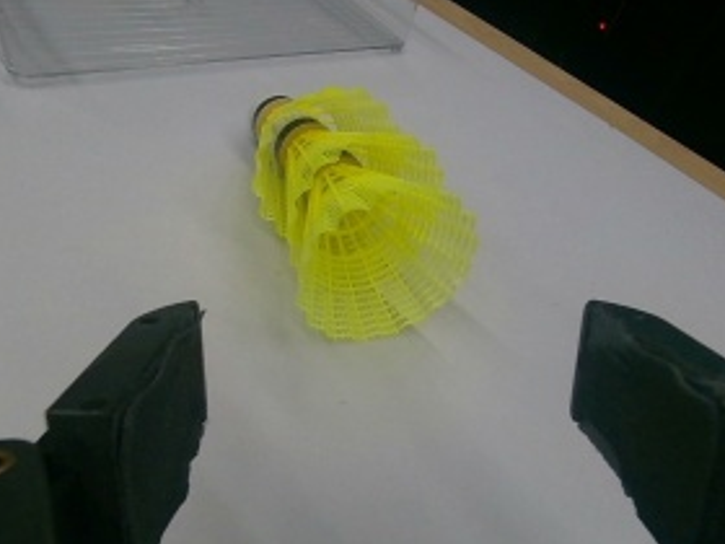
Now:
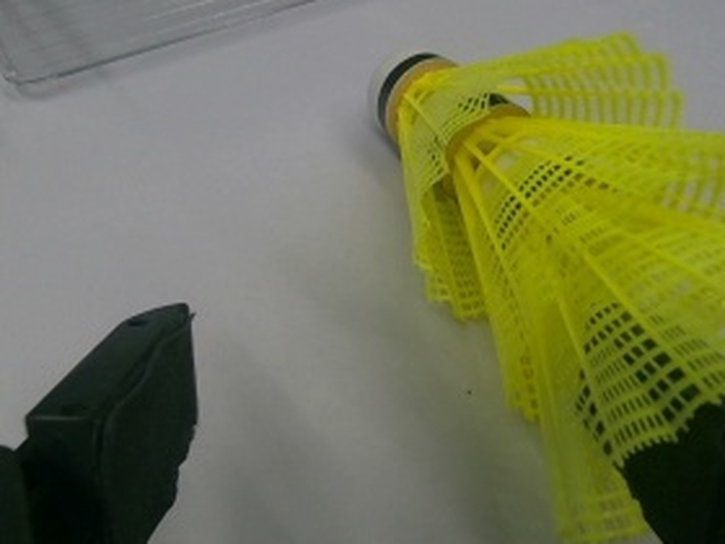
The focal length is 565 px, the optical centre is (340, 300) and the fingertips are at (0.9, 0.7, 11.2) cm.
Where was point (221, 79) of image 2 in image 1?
[157, 96]
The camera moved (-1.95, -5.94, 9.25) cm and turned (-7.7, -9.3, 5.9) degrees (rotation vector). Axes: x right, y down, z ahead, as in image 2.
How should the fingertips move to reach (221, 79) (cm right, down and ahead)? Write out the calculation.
Same point in image 1: (157, 96)
Lens distortion: small
With the camera's turn undone = (157, 96) rotated by (7.7, 9.3, -5.9) degrees = (223, 32)
Shift in y = 32 - 79 = -47 px
Pixels from centre = 32 - 300 = -268 px
Depth = (focal length · move down - pixels from centre · move ahead) / shift = (565 · (-5.94) - (-268) · 9.25) / (-47) = (-3356.1 - (-2479)) / (-47) = -877.1 / (-47) = 18.7 cm
Right of the camera = (x - centre x) · depth / focal length = (221 - 340) · 18.7 / 565 = -3.9 cm
Down from the camera = (y - centre y) · depth / focal length = (79 - 300) · 18.7 / 565 = -7.3 cm
From the fingertips = (right, down, depth) - fingertips = (-3.9, -7.3, 18.7) - (0.9, 0.7, 11.2) = (-4.8, -8.0, 7.5) cm
Would closing now pinch that exact spot? no
